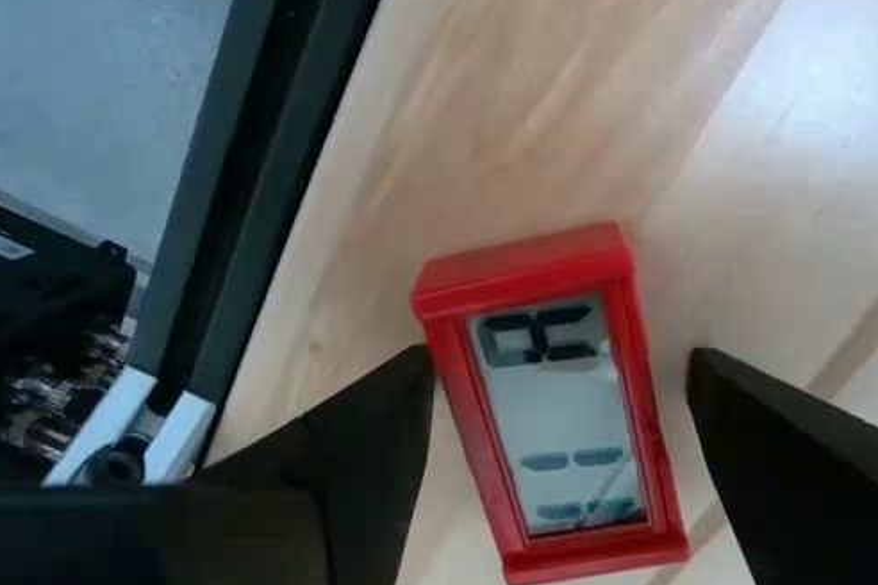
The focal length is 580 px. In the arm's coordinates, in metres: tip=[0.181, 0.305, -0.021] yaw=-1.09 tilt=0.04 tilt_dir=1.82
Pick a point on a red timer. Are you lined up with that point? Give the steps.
Red timer: at (552, 402)
Going straight down, the gripper lands at: (565, 371)
Gap right in the image ≈ -0.003 m
Gap up in the image ≈ 0.005 m (measured in the arm's xy plane; from this camera angle, the point appears below the landing spot)
Image right, in the arm's axes = (cos(yaw), sin(yaw)) = (cos(-1.09), sin(-1.09)) = (0.462, -0.887)
Image up, in the arm's axes = (-sin(yaw), cos(yaw)) = (0.887, 0.462)
Move = gap right × image right + gap up × image up = -0.003 × (0.462, -0.887) + 0.005 × (0.887, 0.462) = (0.003, 0.005) m
Goal = tip + move = (0.181, 0.305) + (0.003, 0.005) = (0.184, 0.310) m
Length of the move = √(0.003² + 0.005²) = 0.006 m
Lined up (within 0.02 m)? 0.006 < 0.02, so yes
